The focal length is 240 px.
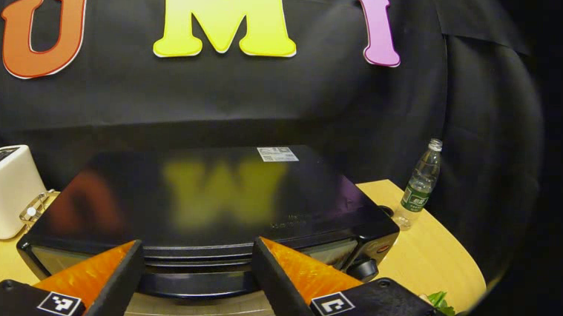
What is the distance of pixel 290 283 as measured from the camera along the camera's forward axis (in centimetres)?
9.8

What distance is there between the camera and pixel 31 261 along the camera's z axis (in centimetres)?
8.3

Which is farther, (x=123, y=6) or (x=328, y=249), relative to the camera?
(x=123, y=6)

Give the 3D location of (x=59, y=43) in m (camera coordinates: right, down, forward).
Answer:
(-0.434, -0.287, 0.271)

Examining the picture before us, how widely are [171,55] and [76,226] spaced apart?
40.7cm

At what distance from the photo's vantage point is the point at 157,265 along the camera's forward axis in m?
0.118

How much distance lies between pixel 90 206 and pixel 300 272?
0.552ft

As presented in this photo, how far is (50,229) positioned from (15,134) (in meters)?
0.494

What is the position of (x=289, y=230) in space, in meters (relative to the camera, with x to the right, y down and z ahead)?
(0.008, 0.058, 0.162)

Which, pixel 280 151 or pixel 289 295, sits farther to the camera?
pixel 280 151

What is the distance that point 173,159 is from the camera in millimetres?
242

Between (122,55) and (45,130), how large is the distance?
269 millimetres

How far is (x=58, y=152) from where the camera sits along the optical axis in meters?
0.352

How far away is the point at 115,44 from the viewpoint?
33.3 centimetres

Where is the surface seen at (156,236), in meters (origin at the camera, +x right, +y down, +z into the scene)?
(-0.078, 0.061, 0.132)

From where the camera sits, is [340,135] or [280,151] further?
[340,135]

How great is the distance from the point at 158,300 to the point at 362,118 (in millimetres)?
627

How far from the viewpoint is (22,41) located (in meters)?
0.214

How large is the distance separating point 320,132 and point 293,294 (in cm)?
51.4

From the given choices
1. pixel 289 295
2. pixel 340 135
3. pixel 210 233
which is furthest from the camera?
pixel 340 135

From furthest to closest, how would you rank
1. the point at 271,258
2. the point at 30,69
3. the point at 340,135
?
the point at 340,135 > the point at 30,69 > the point at 271,258

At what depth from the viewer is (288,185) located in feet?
0.724

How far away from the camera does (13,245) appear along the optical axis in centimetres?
17.4
